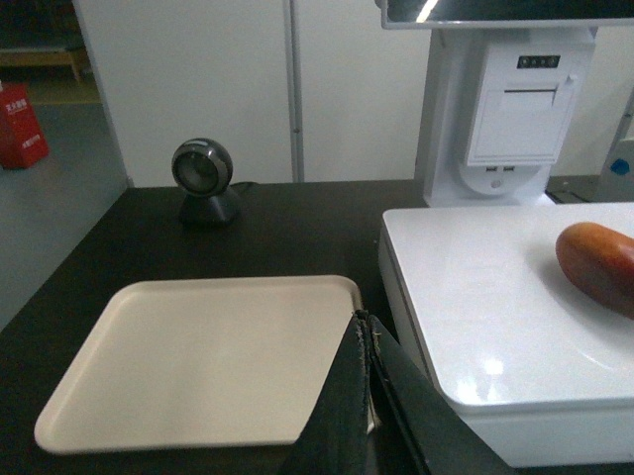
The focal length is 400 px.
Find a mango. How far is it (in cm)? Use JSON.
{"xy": [600, 265], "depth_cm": 32.6}
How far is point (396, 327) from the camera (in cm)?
41.2
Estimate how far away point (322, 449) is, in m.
0.062
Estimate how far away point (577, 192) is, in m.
0.725
